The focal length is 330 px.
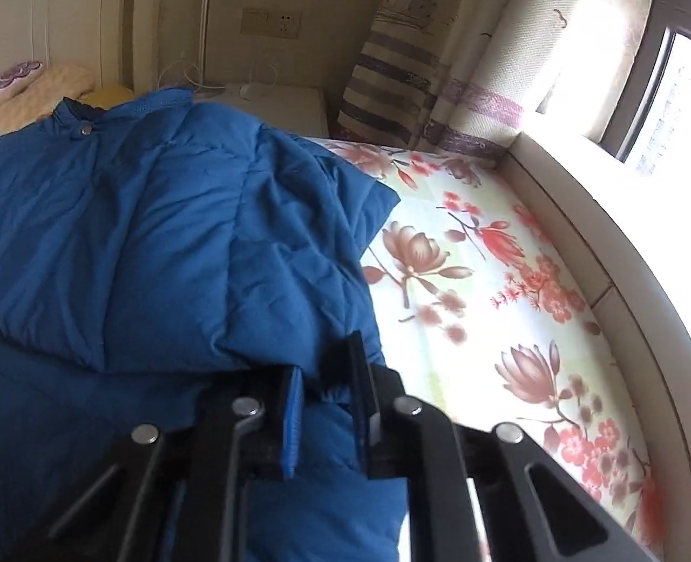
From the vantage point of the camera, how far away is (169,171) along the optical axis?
15.5cm

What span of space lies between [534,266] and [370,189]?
17.3 cm

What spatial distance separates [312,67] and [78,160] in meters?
0.900

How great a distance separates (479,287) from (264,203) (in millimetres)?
163

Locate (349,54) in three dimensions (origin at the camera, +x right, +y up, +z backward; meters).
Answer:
(0.021, 0.684, -0.851)

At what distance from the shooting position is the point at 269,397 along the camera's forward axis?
85mm

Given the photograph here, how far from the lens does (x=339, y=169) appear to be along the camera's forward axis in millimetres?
215

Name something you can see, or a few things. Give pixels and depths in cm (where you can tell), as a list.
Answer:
- bedsheet (490, 295): 23.3 cm
- pale window ledge (615, 252)
- jacket (86, 257): 12.5 cm

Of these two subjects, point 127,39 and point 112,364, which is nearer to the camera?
point 112,364

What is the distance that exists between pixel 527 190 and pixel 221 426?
1.302 ft

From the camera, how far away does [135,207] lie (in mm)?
142

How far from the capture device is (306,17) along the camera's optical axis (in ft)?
2.457

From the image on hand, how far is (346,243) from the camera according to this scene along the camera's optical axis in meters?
0.161

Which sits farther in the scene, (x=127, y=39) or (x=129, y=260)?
(x=127, y=39)

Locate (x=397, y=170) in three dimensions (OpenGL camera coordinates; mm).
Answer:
(54, 112, -329)

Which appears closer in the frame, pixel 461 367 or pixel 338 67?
pixel 461 367

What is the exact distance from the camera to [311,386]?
120mm

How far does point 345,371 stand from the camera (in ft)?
0.391
